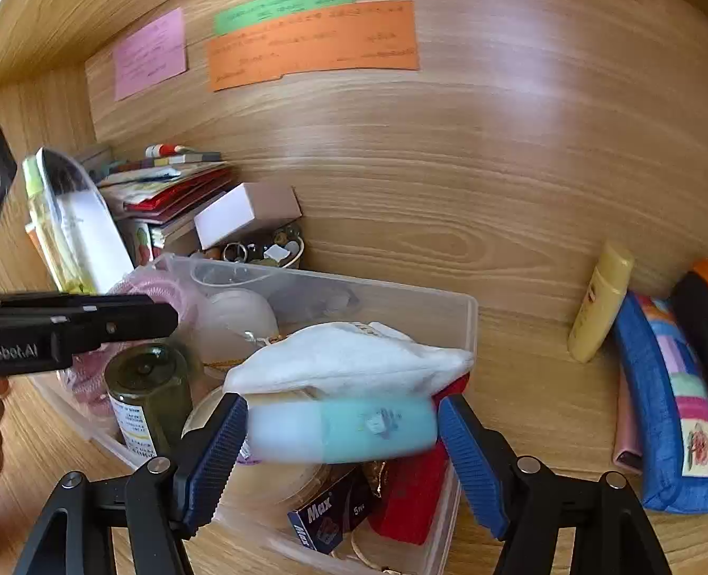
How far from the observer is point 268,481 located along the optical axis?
0.349ft

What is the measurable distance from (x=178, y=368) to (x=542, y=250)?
279 millimetres

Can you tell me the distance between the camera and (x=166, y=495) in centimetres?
5.7

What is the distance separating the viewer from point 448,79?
20.8 cm

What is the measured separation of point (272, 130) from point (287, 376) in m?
0.24

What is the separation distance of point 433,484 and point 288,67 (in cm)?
31.6

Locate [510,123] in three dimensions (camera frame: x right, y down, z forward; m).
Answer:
(0.120, -0.129, 0.209)

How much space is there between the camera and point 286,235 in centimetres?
29.9

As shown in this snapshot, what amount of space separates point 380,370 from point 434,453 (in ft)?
0.13

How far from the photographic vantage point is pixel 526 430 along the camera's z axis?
186mm

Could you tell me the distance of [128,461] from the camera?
9.9 centimetres

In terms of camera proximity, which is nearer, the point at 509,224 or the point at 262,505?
the point at 262,505

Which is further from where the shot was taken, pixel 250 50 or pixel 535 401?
pixel 250 50

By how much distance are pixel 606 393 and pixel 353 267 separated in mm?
264

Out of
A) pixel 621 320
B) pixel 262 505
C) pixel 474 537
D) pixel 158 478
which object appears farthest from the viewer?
pixel 621 320

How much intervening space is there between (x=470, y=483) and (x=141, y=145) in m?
0.47

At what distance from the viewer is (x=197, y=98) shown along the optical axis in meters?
0.28

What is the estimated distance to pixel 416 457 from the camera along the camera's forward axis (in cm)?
12.0

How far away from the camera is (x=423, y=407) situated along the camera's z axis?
0.368ft

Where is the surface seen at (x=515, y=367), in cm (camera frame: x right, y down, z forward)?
(13.1, 6.2, 23.5)

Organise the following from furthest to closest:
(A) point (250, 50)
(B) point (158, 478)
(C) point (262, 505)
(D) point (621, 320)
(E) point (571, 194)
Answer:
1. (A) point (250, 50)
2. (E) point (571, 194)
3. (D) point (621, 320)
4. (C) point (262, 505)
5. (B) point (158, 478)

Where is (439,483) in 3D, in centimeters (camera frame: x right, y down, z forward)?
(3.2, 7.1, 10.2)
